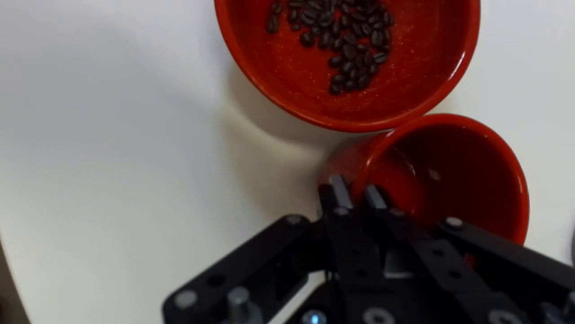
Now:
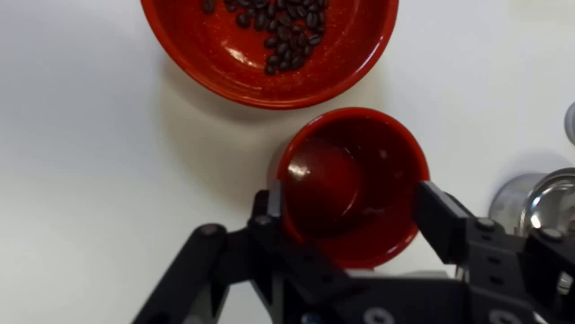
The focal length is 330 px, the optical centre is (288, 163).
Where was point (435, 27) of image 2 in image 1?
[504, 44]
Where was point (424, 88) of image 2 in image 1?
[493, 108]
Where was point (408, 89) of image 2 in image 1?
[477, 109]
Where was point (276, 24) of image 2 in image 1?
[341, 42]
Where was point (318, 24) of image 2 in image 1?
[383, 42]
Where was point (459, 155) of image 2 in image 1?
[533, 181]
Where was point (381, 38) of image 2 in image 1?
[462, 55]
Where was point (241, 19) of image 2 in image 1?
[306, 37]
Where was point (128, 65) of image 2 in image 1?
[190, 85]
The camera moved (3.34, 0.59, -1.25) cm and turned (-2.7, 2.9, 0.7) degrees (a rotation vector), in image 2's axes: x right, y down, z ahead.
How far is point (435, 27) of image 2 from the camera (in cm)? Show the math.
Same point in image 1: (504, 44)
Lens distortion: small
With the camera's turn undone = (504, 44) rotated by (2.7, -2.9, -0.7) degrees = (483, 28)
Shift in x = 483 - 435 = 48 px
Pixels from centre = 483 - 288 = 195 px
Depth = (focal length × move right - pixels from centre × move ahead) / shift = (330 × 3.34 - 195 × (-1.25)) / 48 = (1102.2 - (-243.75)) / 48 = 1345.95 / 48 = 28.0 cm
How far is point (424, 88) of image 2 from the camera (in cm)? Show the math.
Same point in image 1: (493, 108)
Lens distortion: small
With the camera's turn undone = (493, 108) rotated by (2.7, -2.9, -0.7) degrees = (471, 91)
Shift in x = 471 - 424 = 47 px
Pixels from centre = 471 - 288 = 183 px
Depth = (focal length × move right - pixels from centre × move ahead) / shift = (330 × 3.34 - 183 × (-1.25)) / 47 = (1102.2 - (-228.75)) / 47 = 1330.95 / 47 = 28.3 cm
